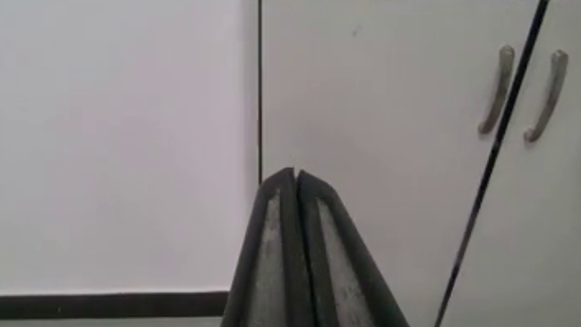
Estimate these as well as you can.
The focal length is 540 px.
Prompt: the point at 448,97 further than 41 centimeters from cam
Answer yes or no.
Response: yes

Prompt: Which is more close to camera, the point at 0,237 or the point at 573,35? Tell me briefly.
Response: Closer: the point at 573,35

Prompt: please estimate depth for the point at 504,94
[cm] Tell me briefly.
Response: Maybe 51.7 centimeters.

Prompt: Camera-wise, the point at 214,79 or the point at 348,183, which is closer? Answer in a sentence.
Response: The nearer one is the point at 348,183.

Prompt: Does the gap between the lens and the point at 209,168 exceed 200 centimeters? Answer yes or no.
Response: no

Prompt: What is the Euclidean distance between the point at 348,183 and the point at 573,35? [cm] Tell me briefly.
Response: Roughly 23.8 centimeters in a straight line.

